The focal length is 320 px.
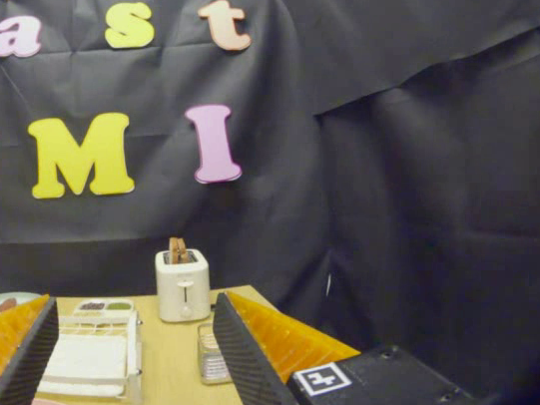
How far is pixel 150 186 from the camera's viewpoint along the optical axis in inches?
39.08

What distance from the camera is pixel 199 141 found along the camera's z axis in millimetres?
1056

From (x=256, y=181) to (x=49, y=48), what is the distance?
3.134ft

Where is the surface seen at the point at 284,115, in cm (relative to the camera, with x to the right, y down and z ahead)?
(7.1, -36.4, 117.5)

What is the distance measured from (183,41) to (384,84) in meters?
0.758

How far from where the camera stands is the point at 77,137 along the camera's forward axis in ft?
2.936

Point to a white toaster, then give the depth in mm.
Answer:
(183,284), 696 mm

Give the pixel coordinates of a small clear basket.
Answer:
(211,356)

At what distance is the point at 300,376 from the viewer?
82 mm

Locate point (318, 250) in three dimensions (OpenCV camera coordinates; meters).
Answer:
(0.196, 0.207, 1.211)

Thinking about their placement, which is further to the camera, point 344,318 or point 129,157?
point 344,318

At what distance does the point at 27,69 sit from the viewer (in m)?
0.801

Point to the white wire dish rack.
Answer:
(95, 361)

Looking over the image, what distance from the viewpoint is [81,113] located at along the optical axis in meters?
0.897

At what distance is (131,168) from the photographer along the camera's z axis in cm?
97.0

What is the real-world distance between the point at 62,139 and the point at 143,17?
64.8cm

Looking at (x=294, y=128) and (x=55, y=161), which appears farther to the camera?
(x=294, y=128)

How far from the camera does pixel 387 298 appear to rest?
91.4 cm

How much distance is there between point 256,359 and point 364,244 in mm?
1001

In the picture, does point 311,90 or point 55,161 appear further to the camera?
point 311,90
